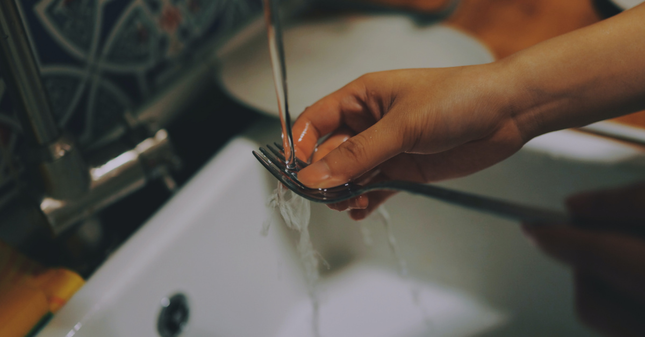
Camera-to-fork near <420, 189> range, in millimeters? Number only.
308
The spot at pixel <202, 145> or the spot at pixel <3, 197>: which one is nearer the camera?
spot at pixel <3, 197>
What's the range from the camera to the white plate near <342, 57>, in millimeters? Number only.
523
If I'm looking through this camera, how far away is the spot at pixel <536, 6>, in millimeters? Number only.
584
